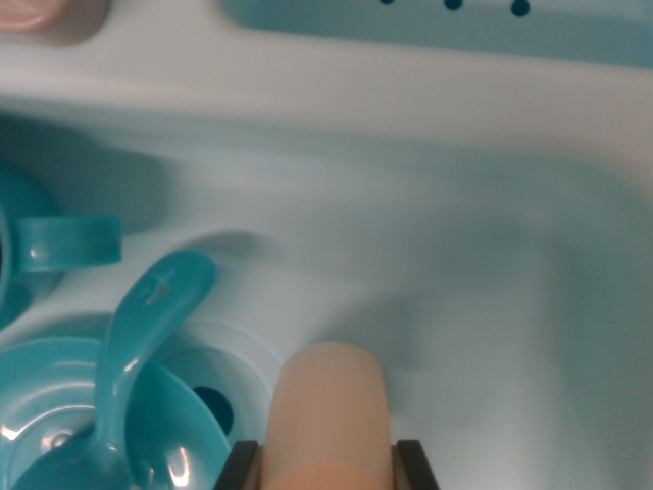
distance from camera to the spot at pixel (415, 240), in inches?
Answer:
7 inches
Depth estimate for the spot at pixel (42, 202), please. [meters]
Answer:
0.17 meters
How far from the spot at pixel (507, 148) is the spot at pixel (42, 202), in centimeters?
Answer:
12 centimeters
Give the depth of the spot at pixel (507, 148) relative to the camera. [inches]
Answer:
5 inches
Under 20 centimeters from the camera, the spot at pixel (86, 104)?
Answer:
yes
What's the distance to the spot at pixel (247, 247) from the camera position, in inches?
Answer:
7 inches
